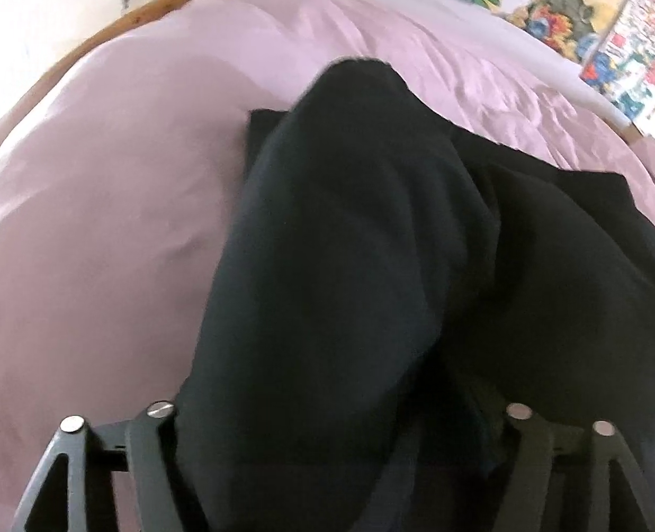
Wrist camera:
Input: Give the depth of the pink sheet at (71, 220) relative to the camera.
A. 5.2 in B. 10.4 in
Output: A
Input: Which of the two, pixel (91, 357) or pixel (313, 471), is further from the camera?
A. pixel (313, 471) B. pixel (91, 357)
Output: B
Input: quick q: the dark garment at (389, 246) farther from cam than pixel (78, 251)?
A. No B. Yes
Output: A
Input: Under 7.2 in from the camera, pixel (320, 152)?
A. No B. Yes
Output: B
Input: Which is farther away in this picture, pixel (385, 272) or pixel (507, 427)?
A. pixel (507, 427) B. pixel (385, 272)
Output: B
